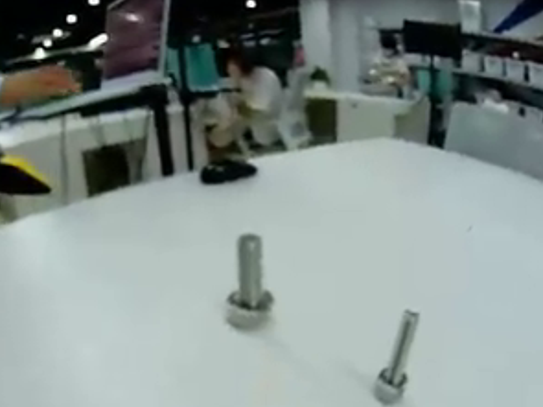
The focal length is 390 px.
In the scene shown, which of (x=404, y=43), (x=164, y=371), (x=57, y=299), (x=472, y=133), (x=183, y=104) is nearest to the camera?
(x=164, y=371)

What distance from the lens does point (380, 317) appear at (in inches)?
11.49

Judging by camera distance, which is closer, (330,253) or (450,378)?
(450,378)

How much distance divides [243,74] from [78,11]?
353.2 cm

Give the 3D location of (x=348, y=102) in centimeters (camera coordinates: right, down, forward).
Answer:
(73.8, -94.6, 351.0)

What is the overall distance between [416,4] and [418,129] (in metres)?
2.242

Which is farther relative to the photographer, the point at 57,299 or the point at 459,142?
the point at 459,142

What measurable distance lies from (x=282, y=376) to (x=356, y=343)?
6.4cm

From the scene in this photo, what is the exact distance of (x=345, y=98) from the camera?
3510 mm

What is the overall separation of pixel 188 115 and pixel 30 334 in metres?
1.980

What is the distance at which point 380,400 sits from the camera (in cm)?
20.9

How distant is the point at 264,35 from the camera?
5.297m

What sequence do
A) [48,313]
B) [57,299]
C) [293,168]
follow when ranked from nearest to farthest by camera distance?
[48,313] < [57,299] < [293,168]

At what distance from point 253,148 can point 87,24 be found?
3741 mm

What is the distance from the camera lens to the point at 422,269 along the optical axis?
14.67 inches

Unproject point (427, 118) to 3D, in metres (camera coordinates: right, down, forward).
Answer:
(1.738, -0.983, 4.009)

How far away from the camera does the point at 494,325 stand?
0.285 metres

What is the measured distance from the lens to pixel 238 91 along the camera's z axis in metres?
2.291

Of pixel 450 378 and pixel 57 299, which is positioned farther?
pixel 57 299

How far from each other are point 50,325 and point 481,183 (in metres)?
0.803

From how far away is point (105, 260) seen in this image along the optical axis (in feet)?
1.237

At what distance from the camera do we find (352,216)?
50.8 centimetres

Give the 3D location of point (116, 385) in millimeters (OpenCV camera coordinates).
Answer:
(-94, 112, 209)
